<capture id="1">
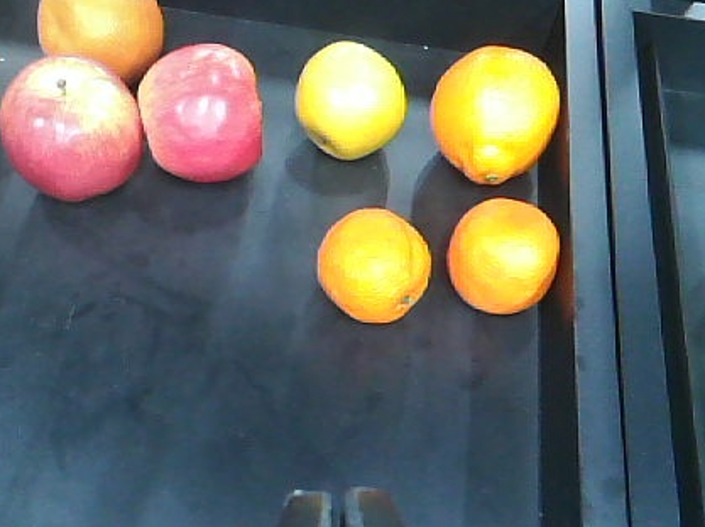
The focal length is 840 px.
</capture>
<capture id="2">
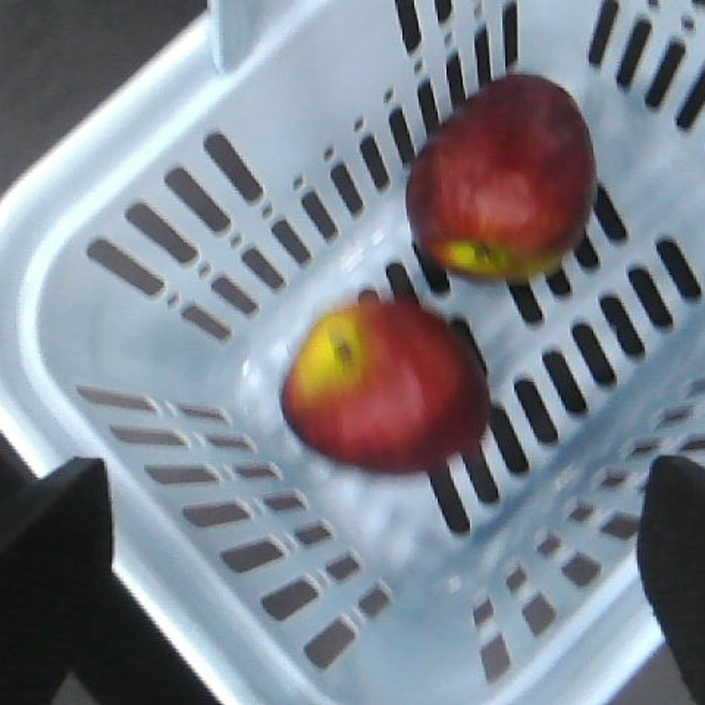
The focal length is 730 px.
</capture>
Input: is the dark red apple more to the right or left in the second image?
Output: Right.
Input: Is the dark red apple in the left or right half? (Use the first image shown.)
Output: Left.
